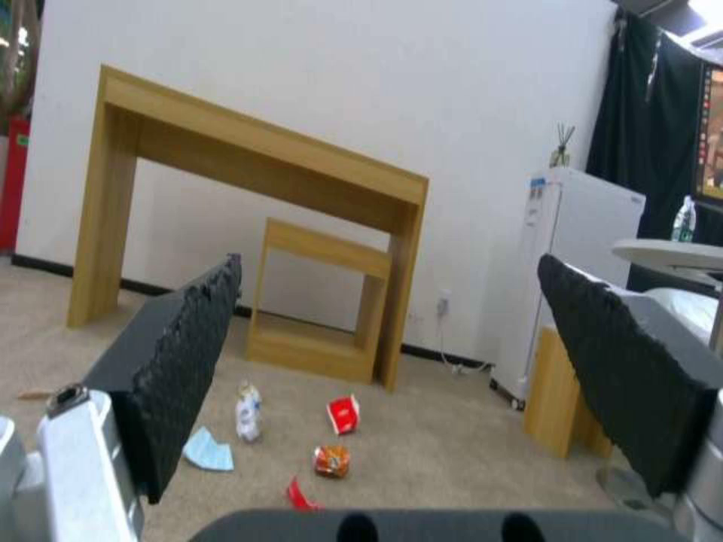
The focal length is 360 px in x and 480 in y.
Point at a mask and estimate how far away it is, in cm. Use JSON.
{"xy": [208, 452], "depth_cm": 90.0}
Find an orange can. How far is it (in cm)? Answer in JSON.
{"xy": [331, 461], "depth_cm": 97.0}
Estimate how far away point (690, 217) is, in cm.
133.3
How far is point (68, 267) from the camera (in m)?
1.855
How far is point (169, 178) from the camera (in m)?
1.962
